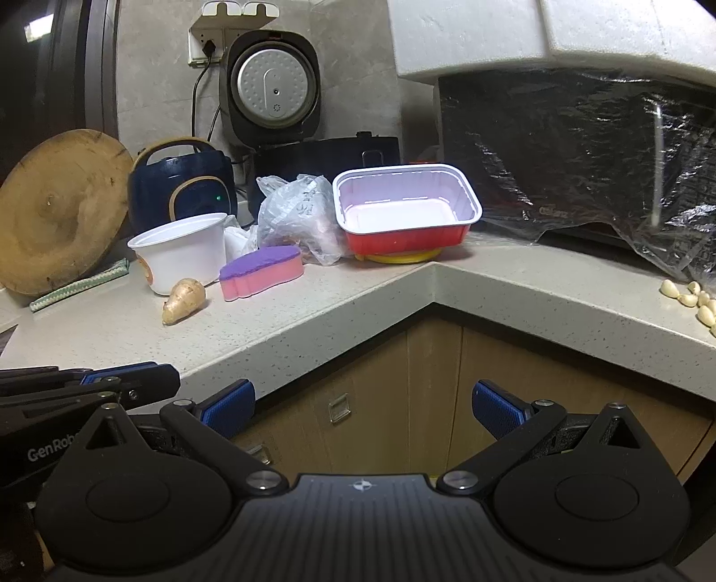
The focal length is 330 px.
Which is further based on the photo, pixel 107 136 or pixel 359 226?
pixel 107 136

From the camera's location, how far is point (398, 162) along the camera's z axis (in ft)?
1.995

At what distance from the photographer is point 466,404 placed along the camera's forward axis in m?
0.464

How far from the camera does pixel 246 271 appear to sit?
1.157 feet

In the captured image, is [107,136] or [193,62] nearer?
[107,136]

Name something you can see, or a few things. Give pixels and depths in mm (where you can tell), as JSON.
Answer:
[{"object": "crumpled clear plastic bag", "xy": [295, 214]}, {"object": "potato", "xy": [184, 299], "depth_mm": 316}, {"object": "pink-purple sponge", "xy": [262, 271], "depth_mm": 369}, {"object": "speckled countertop", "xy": [322, 304], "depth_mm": 328}, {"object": "white paper cup", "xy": [181, 253], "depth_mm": 365}, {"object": "crumpled white tissue", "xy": [235, 241], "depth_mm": 506}]

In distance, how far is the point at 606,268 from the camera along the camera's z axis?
348 millimetres

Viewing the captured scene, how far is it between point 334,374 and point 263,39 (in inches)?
30.05

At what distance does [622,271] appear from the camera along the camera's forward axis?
1.104 ft

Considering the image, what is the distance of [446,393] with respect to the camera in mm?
482

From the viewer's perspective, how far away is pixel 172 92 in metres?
0.584

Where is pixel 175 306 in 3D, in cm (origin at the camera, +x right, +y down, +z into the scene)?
(-19.3, 0.4, 30.9)

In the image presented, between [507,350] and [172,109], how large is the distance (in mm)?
841

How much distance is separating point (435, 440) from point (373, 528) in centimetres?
54.2

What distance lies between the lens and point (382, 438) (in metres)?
0.467

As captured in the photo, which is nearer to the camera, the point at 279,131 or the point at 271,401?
the point at 271,401

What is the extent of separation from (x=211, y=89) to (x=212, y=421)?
33.43 inches

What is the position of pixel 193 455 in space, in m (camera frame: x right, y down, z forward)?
(-0.039, 0.035, 0.064)
